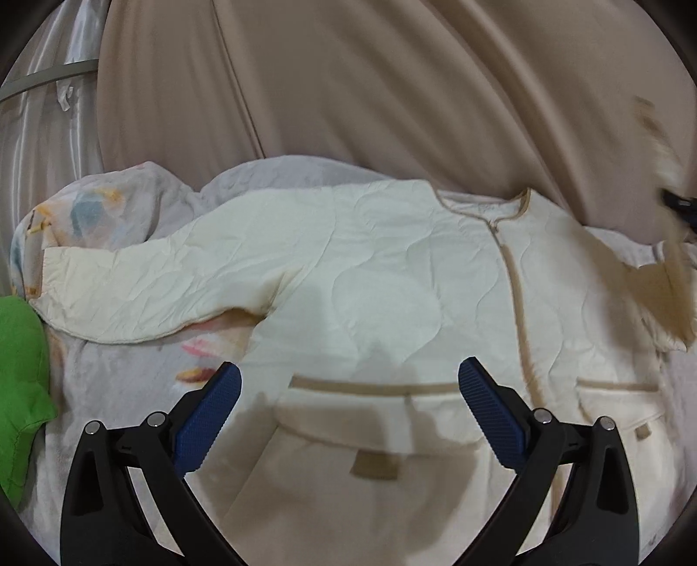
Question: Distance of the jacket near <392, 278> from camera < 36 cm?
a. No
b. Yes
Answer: b

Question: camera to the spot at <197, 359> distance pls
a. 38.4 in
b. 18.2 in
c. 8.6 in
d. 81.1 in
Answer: c

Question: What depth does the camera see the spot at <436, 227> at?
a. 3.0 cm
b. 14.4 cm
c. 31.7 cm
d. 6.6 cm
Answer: c

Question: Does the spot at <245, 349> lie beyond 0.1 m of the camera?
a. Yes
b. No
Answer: a

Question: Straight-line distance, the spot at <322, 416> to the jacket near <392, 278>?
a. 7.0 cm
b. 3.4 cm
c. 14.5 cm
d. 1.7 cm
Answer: c

